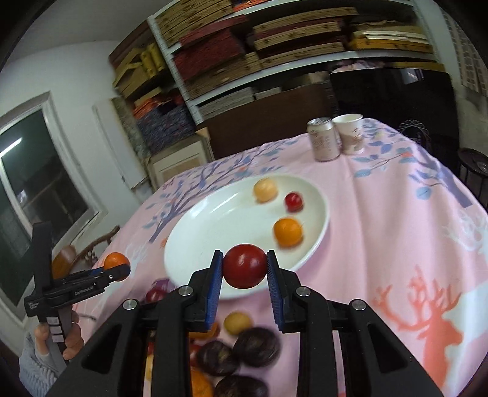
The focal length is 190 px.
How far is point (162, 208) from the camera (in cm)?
53.4
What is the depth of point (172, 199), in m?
0.555
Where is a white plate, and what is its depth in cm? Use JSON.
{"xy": [229, 218], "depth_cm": 33.9}
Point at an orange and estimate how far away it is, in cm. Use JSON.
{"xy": [287, 229], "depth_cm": 21.6}
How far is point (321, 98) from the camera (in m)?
0.909
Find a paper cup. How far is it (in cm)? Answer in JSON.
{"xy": [348, 124], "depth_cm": 32.6}
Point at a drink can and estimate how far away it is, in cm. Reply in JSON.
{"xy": [326, 146], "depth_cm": 36.8}
